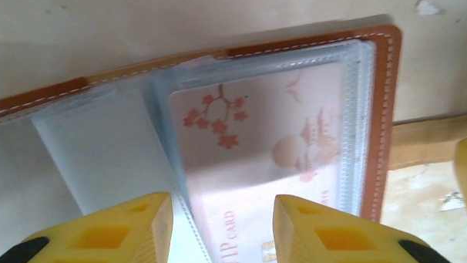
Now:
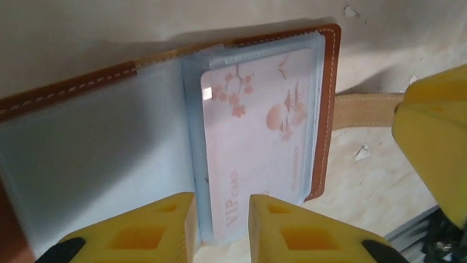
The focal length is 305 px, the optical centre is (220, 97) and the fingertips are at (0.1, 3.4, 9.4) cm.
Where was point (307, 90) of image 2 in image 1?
[338, 119]
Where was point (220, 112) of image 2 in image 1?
[200, 141]
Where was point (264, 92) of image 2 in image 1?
[266, 120]
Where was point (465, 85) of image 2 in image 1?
out of view
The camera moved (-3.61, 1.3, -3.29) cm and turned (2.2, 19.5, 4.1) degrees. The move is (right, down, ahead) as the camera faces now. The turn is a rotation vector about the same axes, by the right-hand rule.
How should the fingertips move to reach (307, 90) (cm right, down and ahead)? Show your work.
Match in image 1: (338, 119)
Lens distortion: small
With the camera's turn undone = (338, 119) rotated by (-2.2, -19.5, -4.1) degrees = (231, 125)
Parallax in x = 231 − 307 = -76 px
Pixels from centre = 231 − 220 = 11 px
Depth = (focal length × move right − pixels from centre × move ahead) / parallax = (305 × (-3.61) − 11 × (-3.29)) / (-76) = (-1101.05 − (-36.19)) / (-76) = -1064.86 / (-76) = 14.0 cm
Right of the camera = (x − centre x) × depth / focal length = (307 − 220) × 14.0 / 305 = 4.0 cm
Down from the camera = (y − centre y) × depth / focal length = (90 − 97) × 14.0 / 305 = -0.3 cm
Offset = (right, down, depth) − fingertips = (4.0, -0.3, 14.0) − (0.1, 3.4, 9.4) = (3.9, -3.7, 4.6) cm
Between the fingers? no
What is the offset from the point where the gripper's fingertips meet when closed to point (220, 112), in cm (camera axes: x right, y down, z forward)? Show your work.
Match in image 1: (200, 141)
Lens distortion: small
With the camera's turn undone = (200, 141) rotated by (-2.2, -19.5, -4.1) degrees = (93, 163)
Parallax in x = 93 − 220 = -127 px
Pixels from centre = 93 − 220 = -127 px
Depth = (focal length × move right − pixels from centre × move ahead) / parallax = (305 × (-3.61) − (-127) × (-3.29)) / (-127) = (-1101.05 − 417.83) / (-127) = -1518.88 / (-127) = 12.0 cm
Right of the camera = (x − centre x) × depth / focal length = (220 − 220) × 12.0 / 305 = 0.0 cm
Down from the camera = (y − centre y) × depth / focal length = (112 − 97) × 12.0 / 305 = 0.6 cm
Offset = (right, down, depth) − fingertips = (0.0, 0.6, 12.0) − (0.1, 3.4, 9.4) = (-0.1, -2.8, 2.6) cm
Between the fingers? no
